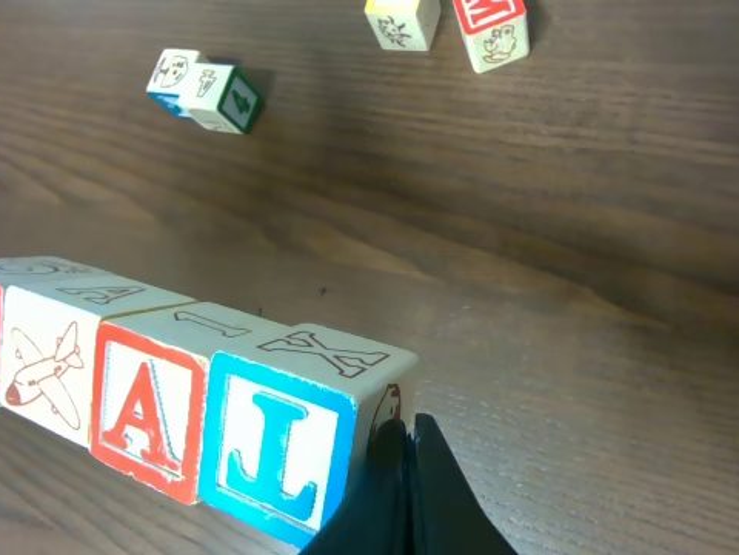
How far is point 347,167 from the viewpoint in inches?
10.94

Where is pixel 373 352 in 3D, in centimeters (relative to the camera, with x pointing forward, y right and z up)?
(10.5, 0.1, -1.6)

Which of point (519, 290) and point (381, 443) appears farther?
point (519, 290)

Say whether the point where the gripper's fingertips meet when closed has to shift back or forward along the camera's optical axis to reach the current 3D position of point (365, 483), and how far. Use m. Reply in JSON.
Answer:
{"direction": "back", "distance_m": 0.027}

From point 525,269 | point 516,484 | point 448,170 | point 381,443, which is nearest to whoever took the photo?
point 381,443

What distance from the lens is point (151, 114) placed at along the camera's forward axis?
34.5 centimetres

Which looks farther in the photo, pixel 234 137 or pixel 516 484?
pixel 234 137

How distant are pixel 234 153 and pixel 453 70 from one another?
139 mm

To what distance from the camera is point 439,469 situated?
71mm

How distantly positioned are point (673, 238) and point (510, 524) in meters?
0.141

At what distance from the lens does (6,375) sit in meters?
0.117

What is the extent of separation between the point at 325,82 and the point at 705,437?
0.263 meters

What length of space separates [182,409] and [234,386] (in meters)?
0.013

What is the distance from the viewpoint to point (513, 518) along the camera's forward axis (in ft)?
0.669

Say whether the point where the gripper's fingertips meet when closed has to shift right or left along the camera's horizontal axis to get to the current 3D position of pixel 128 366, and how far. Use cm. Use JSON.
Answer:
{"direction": "left", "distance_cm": 5.2}

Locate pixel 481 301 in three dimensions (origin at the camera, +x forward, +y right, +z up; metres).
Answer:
(0.232, 0.052, -0.011)

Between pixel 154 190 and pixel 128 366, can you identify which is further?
pixel 154 190

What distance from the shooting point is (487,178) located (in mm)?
247

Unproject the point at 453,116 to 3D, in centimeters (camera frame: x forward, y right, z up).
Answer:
(26.2, 4.5, 8.5)

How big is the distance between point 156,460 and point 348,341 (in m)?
0.044

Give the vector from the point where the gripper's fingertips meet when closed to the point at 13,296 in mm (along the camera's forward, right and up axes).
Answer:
(20, -84, 30)

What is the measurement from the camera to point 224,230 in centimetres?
29.7

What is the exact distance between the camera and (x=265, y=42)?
0.325m

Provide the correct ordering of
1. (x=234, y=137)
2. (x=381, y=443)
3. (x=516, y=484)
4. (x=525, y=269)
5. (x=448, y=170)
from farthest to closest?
(x=234, y=137), (x=448, y=170), (x=525, y=269), (x=516, y=484), (x=381, y=443)

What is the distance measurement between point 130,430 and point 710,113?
255mm

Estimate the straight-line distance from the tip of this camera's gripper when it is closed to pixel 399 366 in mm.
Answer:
17

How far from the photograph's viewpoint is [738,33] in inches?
8.71
